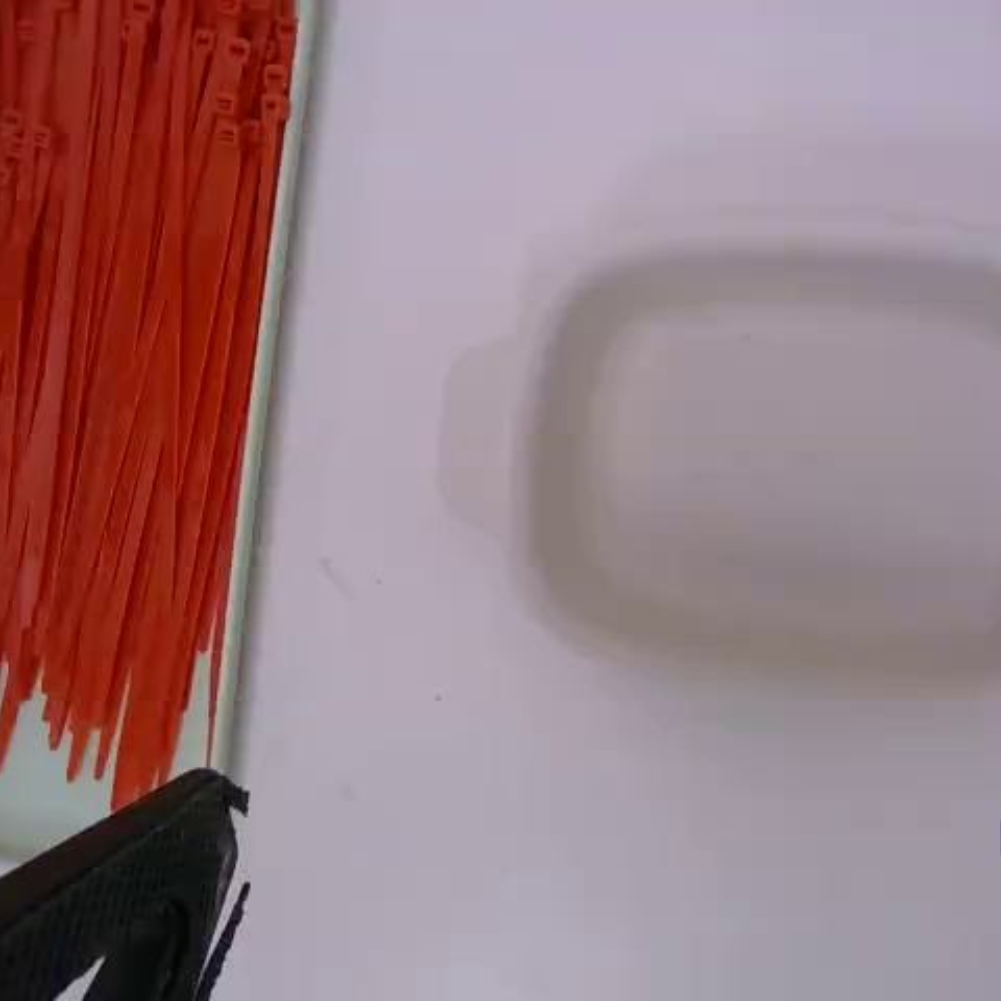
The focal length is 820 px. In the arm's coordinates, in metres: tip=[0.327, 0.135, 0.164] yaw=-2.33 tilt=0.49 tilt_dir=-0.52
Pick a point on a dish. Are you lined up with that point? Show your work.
Dish: pixel (839, 461)
Where the gripper would land: (696, 620)
Offset right in the image ≈ 0.050 m
Offset up in the image ≈ 0.055 m
Image right, in the arm's axes = (cos(yaw), sin(yaw)) = (cos(-2.33), sin(-2.33)) = (-0.688, -0.725)
Image up, in the arm's axes = (-sin(yaw), cos(yaw)) = (0.725, -0.688)
Move = offset right · image right + offset up · image up = 0.050 · (-0.688, -0.725) + 0.055 · (0.725, -0.688) = (0.005, -0.074) m
Target = tip + move = (0.327, 0.135) + (0.005, -0.074) = (0.332, 0.061) m
Distance to move = √(0.005² + (-0.074)²) = 0.074 m
Lined up (within 0.02 m)? 0.074 ≥ 0.02, so no
